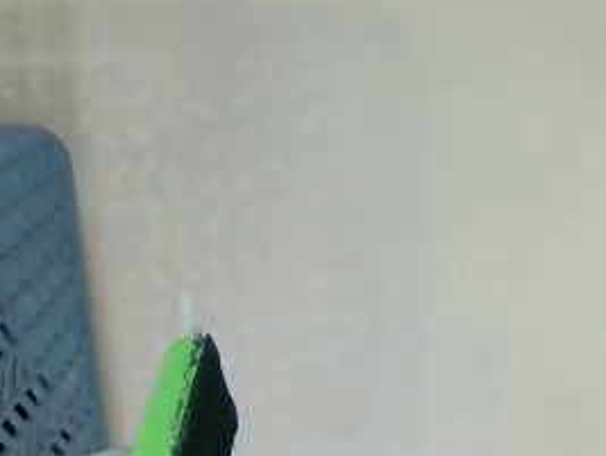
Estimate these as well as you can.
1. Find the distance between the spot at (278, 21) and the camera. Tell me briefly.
32.8 cm.
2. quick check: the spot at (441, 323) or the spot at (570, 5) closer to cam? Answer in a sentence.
It looks like the spot at (570, 5) is nearer.
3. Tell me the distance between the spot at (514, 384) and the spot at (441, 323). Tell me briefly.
Looks like 4.7 cm.
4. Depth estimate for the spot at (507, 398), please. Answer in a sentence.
That's 37.3 cm.
